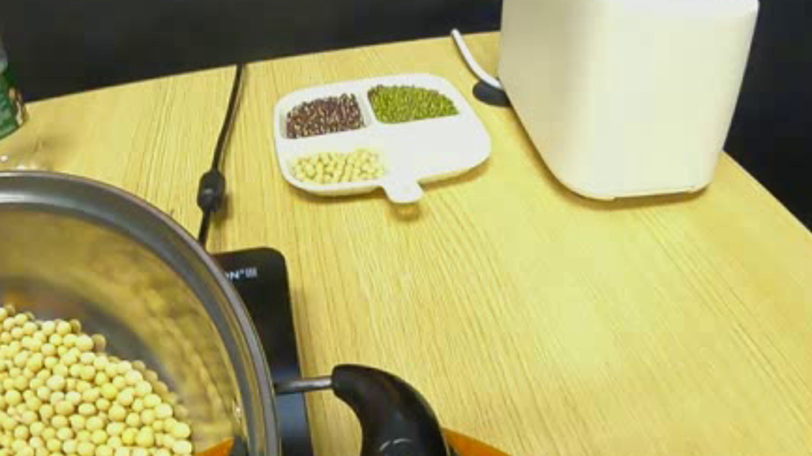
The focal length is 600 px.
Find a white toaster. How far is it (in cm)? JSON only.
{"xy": [619, 55], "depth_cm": 31.0}
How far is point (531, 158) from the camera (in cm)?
44.0
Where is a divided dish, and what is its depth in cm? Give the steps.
Position in the image: (381, 137)
Edges: (276, 154), (486, 129)
Size in the image = sqrt((486 - 276)**2 + (154 - 129)**2) = 211 px
Actual size ~ 16.8 cm
Depth = focal length * actual size / size in the image = 600 * 16.8 / 211 = 47.8 cm
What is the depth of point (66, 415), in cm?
21.9
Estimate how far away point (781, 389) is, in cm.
24.0
